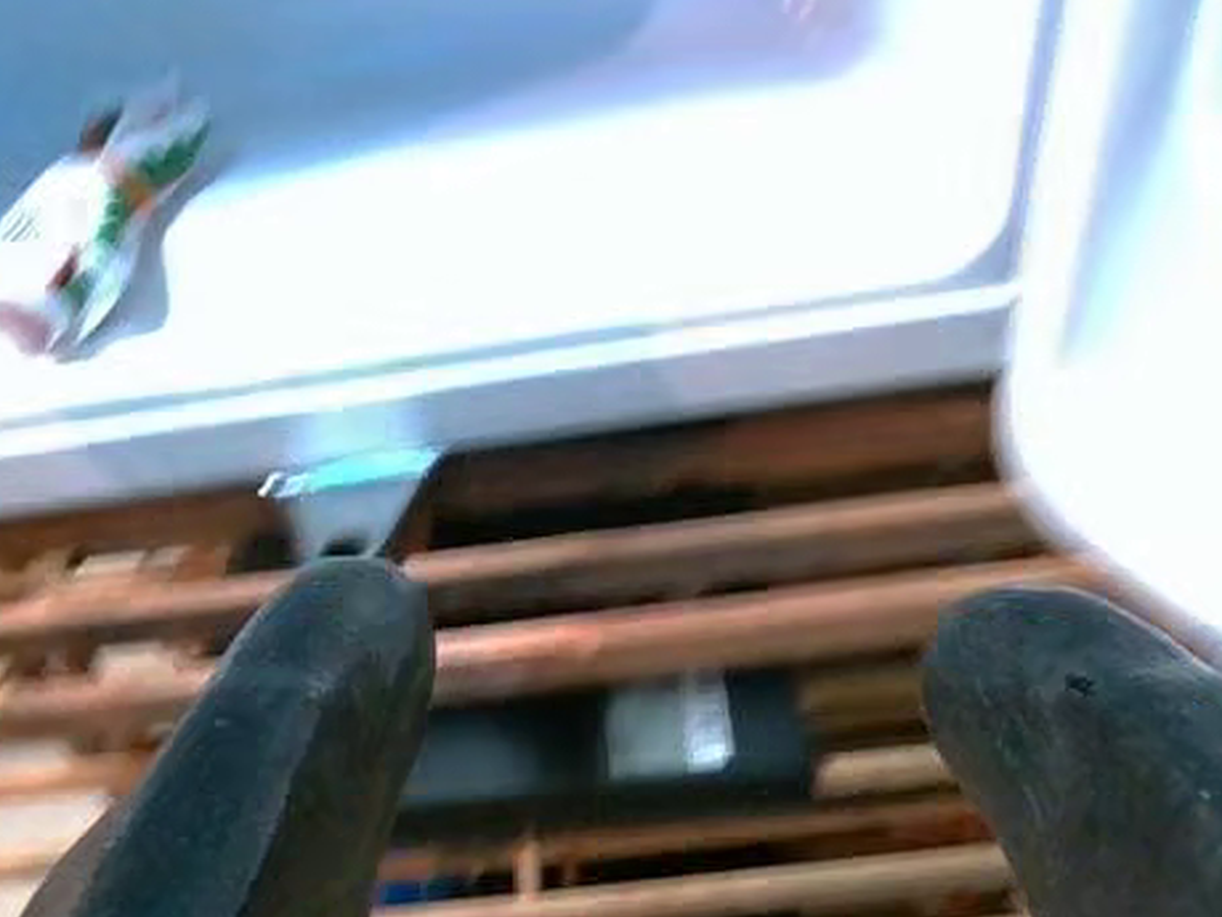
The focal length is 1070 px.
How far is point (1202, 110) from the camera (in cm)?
12.9
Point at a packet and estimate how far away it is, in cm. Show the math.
Pixel: (86, 211)
Edge pixels: (40, 174), (139, 250)
Apparent size = √((139 − 40)² + (250 − 174)²) = 125 px
Actual size ≈ 3.6 cm
Depth = focal length × actual size ÷ apparent size = 1070 × 3.6 ÷ 125 = 30.8 cm
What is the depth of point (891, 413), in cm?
28.0
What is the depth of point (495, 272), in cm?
28.3
